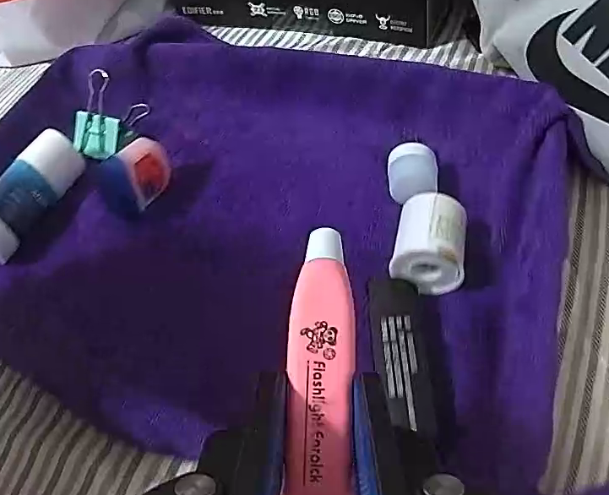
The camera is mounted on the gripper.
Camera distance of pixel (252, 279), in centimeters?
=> I'd say 22.9 centimeters.
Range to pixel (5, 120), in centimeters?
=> Maybe 30.0 centimeters.
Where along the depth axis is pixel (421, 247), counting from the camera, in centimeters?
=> About 19.3 centimeters.
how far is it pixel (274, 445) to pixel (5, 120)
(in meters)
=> About 0.312 meters, straight-line.
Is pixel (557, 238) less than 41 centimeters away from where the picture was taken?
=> Yes
